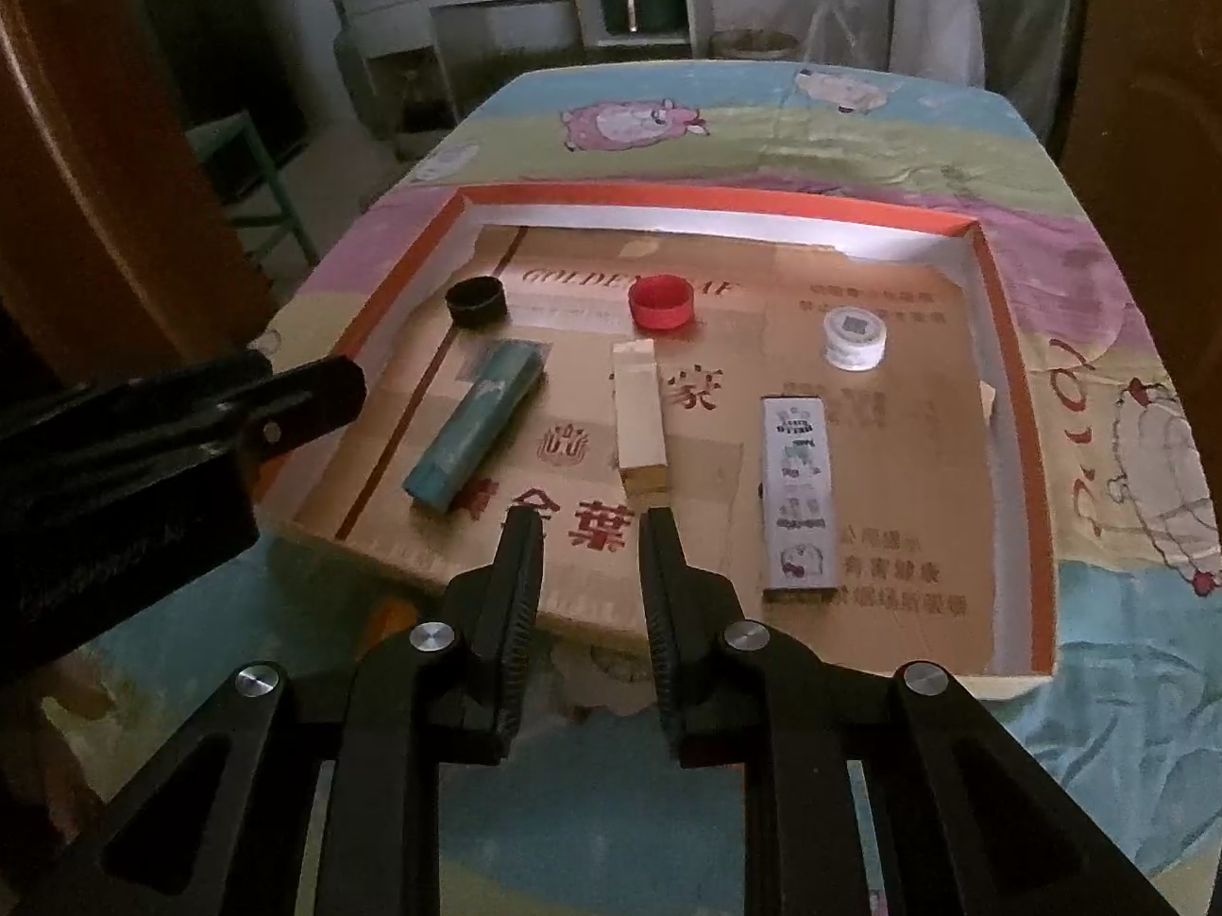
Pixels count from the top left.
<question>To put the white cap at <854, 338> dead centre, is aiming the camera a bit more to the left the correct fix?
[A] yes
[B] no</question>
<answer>[B] no</answer>
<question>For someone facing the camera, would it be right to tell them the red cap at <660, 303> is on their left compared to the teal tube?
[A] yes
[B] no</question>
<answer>[A] yes</answer>
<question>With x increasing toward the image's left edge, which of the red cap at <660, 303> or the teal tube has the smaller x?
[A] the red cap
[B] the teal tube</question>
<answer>[A] the red cap</answer>
